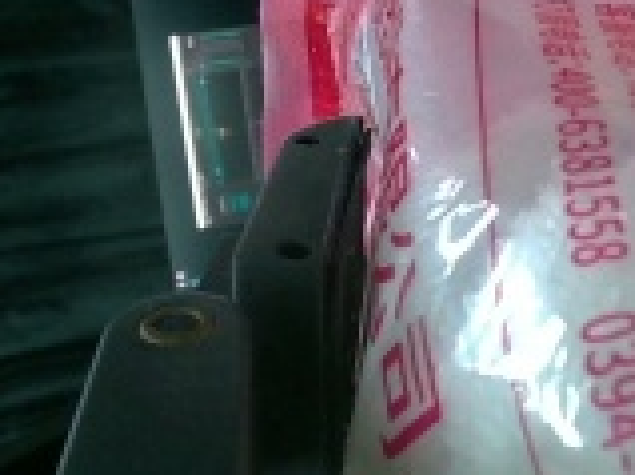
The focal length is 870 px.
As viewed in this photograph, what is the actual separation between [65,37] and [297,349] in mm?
2640

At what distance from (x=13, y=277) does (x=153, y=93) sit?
0.946 m

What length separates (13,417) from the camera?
283.0 cm

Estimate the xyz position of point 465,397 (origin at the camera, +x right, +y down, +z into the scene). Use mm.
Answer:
(13, 14, 75)

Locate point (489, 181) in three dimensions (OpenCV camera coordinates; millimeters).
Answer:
(18, -6, 86)

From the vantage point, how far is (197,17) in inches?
80.19

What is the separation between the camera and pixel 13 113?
2621 mm

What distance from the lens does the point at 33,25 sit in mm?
2559

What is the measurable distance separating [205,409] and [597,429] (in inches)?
1.21

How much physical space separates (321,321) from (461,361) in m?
0.016

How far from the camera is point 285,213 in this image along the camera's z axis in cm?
10.0

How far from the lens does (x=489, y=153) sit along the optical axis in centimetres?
8.8

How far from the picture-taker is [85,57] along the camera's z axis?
101.19 inches

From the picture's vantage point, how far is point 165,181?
213.7cm

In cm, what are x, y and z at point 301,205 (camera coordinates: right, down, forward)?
(-0.2, -0.4, 10.0)

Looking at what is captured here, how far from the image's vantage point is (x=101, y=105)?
2599 millimetres

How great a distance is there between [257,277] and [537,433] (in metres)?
0.034
